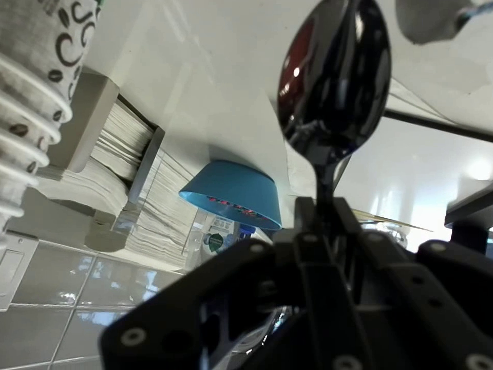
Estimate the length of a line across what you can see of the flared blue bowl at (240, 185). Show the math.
True size ≈ 13.4 cm
Edges: (195, 177), (278, 207)
Size in pixels = √((278 - 195)² + (207 - 177)²) = 88 px
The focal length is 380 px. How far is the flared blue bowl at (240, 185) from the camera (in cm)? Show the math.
Distance = focal length × true size / size in pixels = 380 × 13.4 / 88 = 57.9 cm
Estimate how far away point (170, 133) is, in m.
0.532
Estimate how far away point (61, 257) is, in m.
0.646
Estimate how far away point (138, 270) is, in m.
0.872
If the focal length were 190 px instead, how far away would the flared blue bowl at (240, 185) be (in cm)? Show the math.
Distance = focal length × true size / size in pixels = 190 × 13.4 / 88 = 28.9 cm
